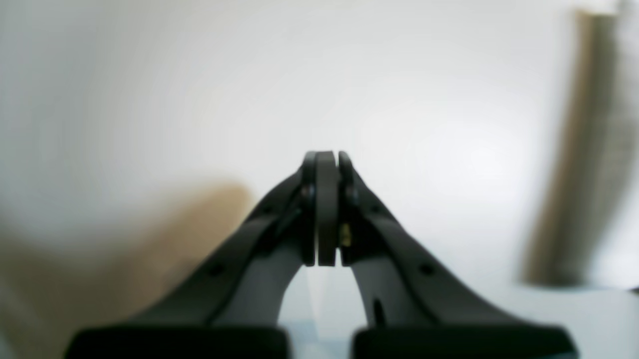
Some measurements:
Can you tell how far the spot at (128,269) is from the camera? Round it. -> Estimated at 17cm.
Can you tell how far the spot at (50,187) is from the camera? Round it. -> Estimated at 17cm.
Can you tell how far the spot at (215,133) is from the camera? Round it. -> Estimated at 17cm.
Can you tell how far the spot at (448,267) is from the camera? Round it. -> Estimated at 16cm.
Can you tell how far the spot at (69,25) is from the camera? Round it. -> Estimated at 17cm.
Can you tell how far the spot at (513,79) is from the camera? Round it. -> Estimated at 17cm.
